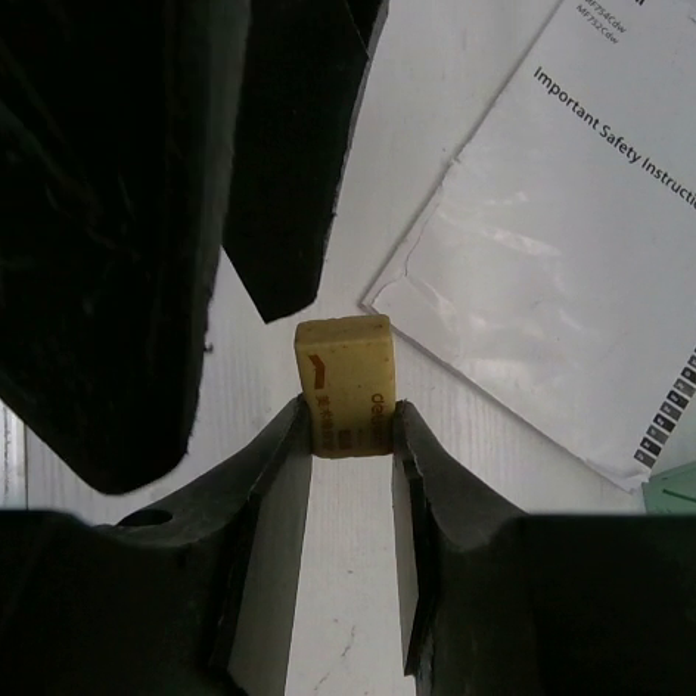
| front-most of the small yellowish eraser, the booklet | small yellowish eraser |
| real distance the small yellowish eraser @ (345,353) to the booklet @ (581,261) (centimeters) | 22.5 |
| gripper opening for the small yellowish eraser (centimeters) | 2.1 |
